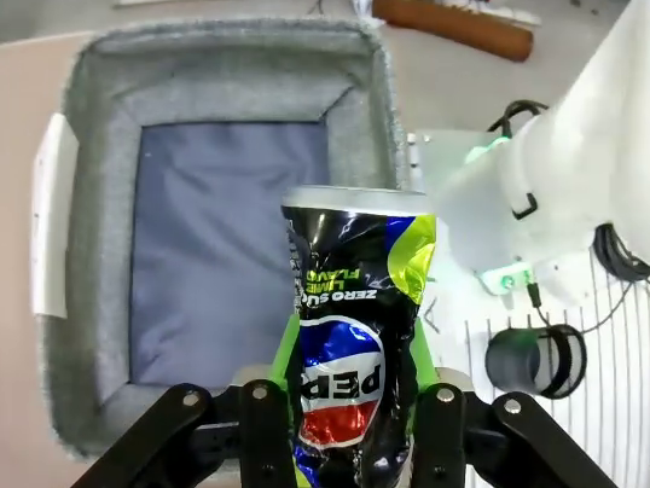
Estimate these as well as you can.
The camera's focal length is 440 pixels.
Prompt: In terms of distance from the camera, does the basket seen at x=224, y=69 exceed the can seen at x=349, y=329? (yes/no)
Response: Yes.

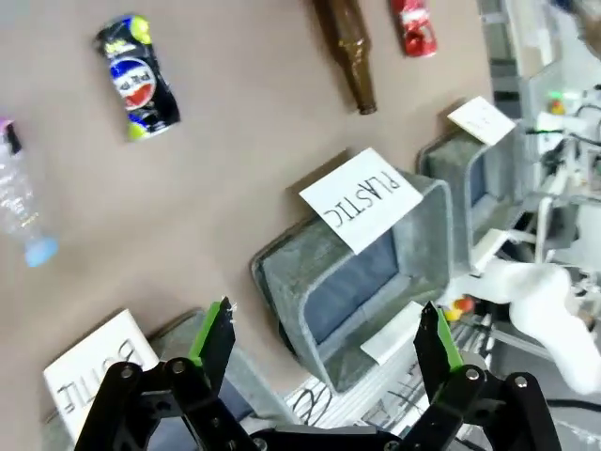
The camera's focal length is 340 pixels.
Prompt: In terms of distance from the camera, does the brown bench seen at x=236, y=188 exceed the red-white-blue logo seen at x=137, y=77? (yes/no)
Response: Yes.

